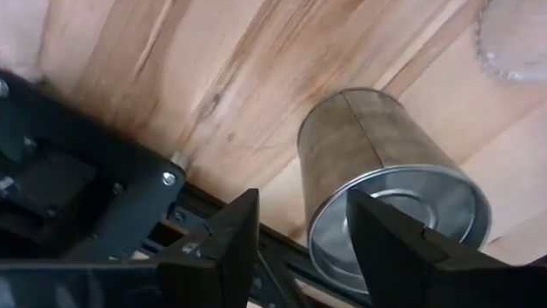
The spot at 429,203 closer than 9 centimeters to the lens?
No.
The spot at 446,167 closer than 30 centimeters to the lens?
Yes.
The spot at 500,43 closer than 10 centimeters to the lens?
No.
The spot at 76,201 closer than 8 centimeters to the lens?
No.
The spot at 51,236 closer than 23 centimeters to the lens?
Yes.
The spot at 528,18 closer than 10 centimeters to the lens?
No.
